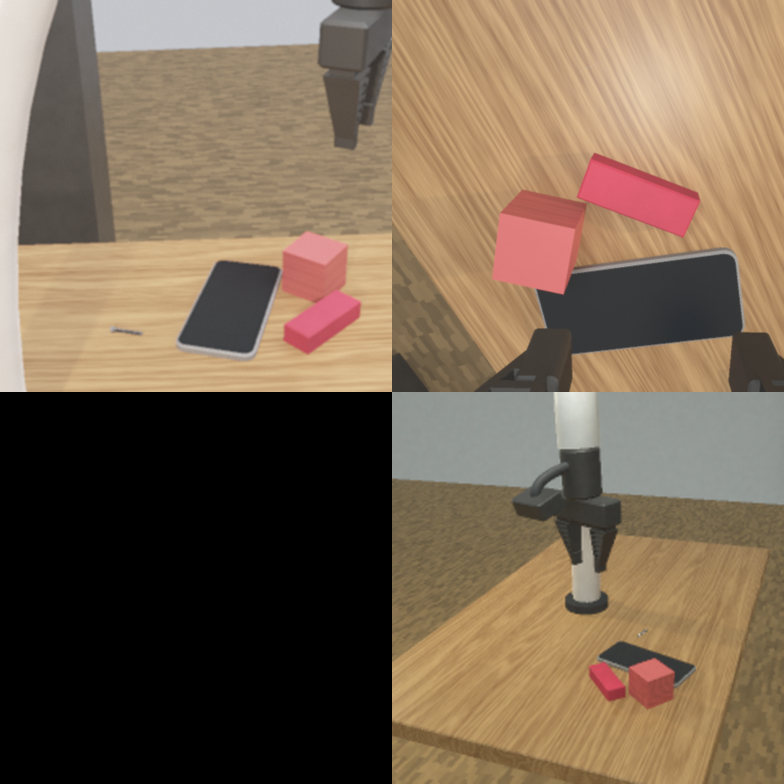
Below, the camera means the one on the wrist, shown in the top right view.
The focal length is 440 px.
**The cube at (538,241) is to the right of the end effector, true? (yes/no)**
No

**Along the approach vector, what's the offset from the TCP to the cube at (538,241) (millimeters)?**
159

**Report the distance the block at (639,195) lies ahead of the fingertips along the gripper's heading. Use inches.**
7.2

